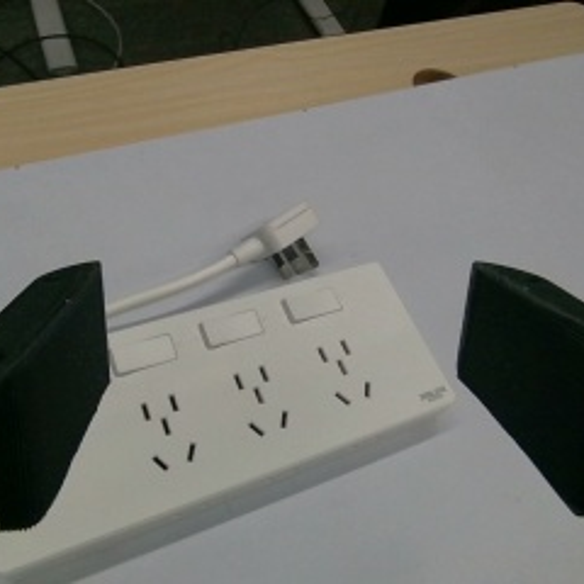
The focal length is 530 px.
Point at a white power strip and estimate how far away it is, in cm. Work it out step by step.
Position in the image: (278, 385)
Opposite edges: (161, 322), (236, 512)
Apparent size = sqrt((236 - 161)**2 + (512 - 322)**2) = 204 px
Physical size ~ 9.4 cm
Depth = focal length * physical size / apparent size = 530 * 9.4 / 204 = 24.4 cm
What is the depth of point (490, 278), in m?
0.096
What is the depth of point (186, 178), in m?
0.332
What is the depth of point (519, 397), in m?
0.091
